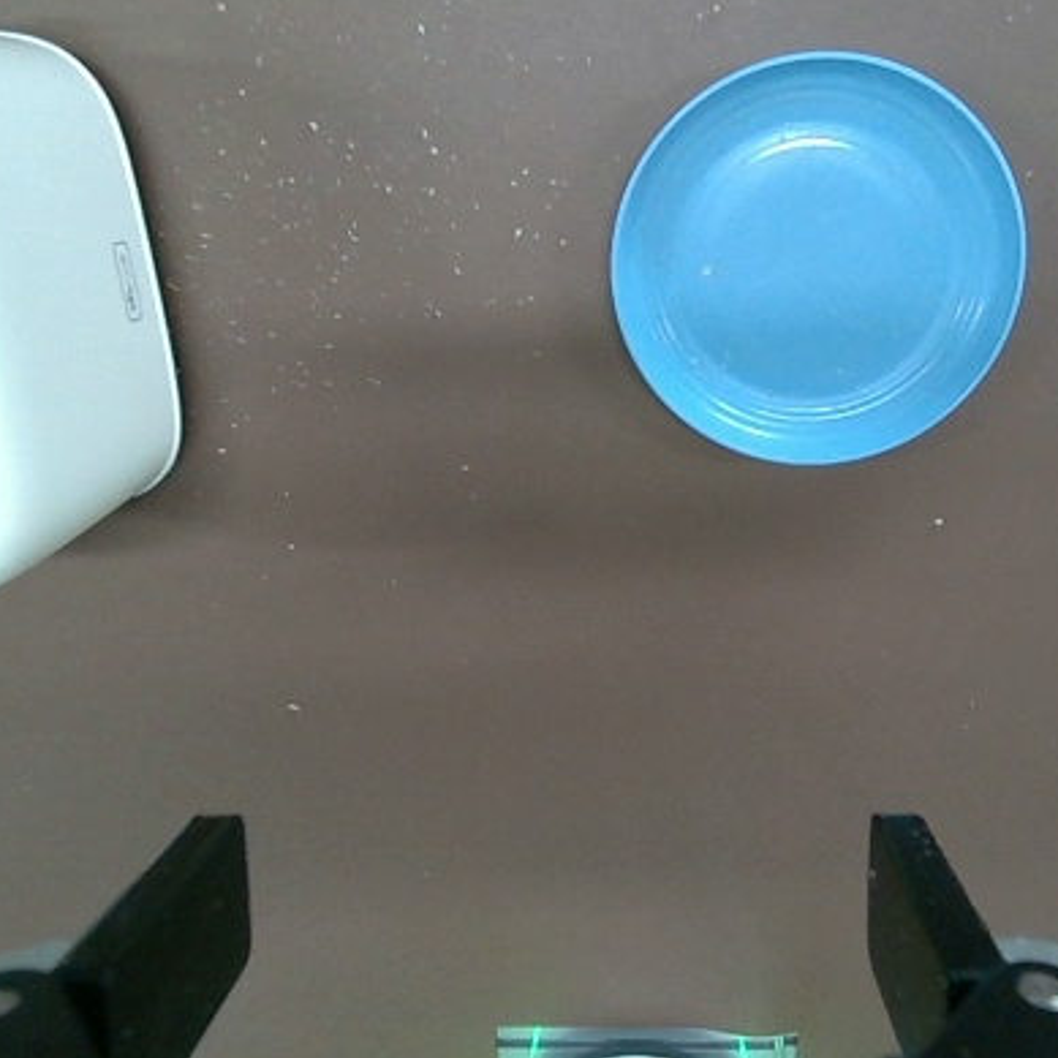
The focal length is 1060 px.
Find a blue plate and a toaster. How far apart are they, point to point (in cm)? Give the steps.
Blue plate: at (820, 257), depth ~ 51.9 cm
Toaster: at (36, 319), depth ~ 41.9 cm
Gap in the image plane ~ 33.4 cm
Depth gap = 51.9 - 41.9 = 10.0 cm
Distance = sqrt(gap in the image plane**2 + depth gap**2) = sqrt(33.4**2 + 10.0**2) = 34.9 cm
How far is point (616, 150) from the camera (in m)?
0.514
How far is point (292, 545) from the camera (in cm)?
58.0
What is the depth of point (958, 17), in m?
0.493
